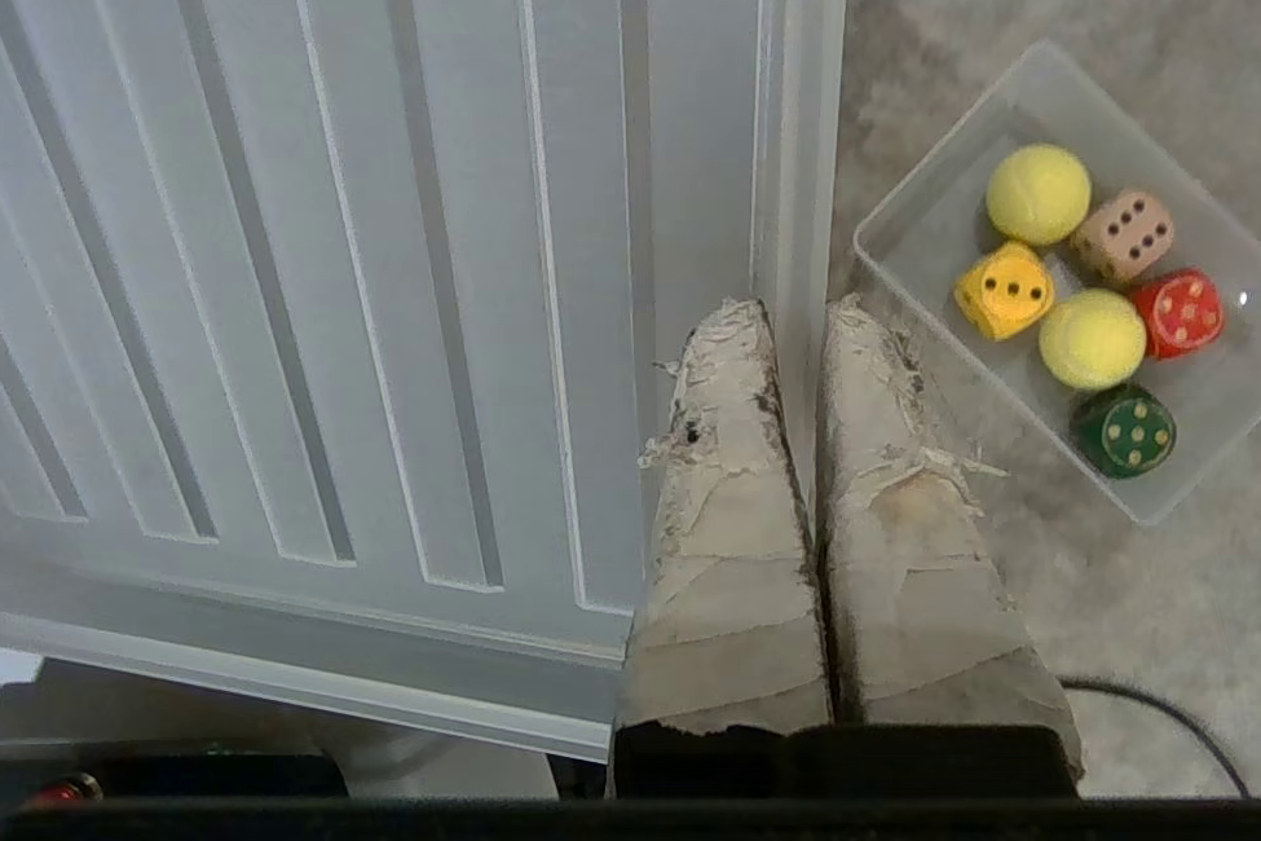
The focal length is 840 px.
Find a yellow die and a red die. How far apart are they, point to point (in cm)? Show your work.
Yellow die: pixel (1002, 289), depth: about 52.6 cm
Red die: pixel (1177, 312), depth: about 51.7 cm
Difference in the image plane: about 10.7 cm
Depth difference = 52.6 - 51.7 = 0.9 cm
Straight-line distance = sqrt(difference in the image plane^2 + depth difference^2) = sqrt(10.7^2 + 0.9^2) = 10.7 cm
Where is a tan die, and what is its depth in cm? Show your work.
Location: (1124, 233)
Opposite edges: (1100, 206), (1152, 266)
Apparent size = sqrt((1152 - 1100)^2 + (266 - 206)^2) = 79 px
Physical size: about 4.9 cm
Depth = focal length * physical size / apparent size = 840 * 4.9 / 79 = 52.1 cm
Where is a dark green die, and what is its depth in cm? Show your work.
Location: (1121, 431)
Opposite edges: (1076, 451), (1171, 413)
Apparent size = sqrt((1171 - 1076)^2 + (451 - 413)^2) = 102 px
Physical size: about 6.2 cm
Depth = focal length * physical size / apparent size = 840 * 6.2 / 102 = 51.1 cm
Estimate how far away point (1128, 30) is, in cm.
56.8
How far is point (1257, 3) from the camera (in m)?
0.563
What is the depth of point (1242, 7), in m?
0.564
